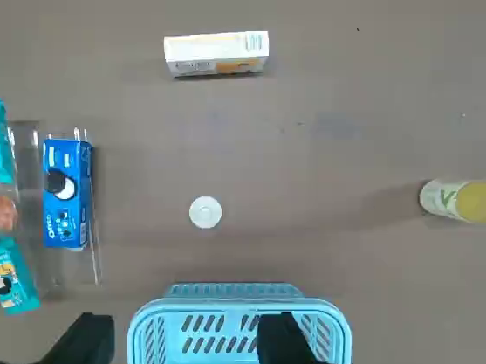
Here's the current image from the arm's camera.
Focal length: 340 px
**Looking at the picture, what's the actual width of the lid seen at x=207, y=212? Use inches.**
2.4 inches

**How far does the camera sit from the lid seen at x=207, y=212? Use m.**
0.630 meters

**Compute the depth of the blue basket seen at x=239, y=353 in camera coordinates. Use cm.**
66.8 centimeters

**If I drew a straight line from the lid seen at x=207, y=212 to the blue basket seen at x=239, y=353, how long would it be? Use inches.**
11.4 inches

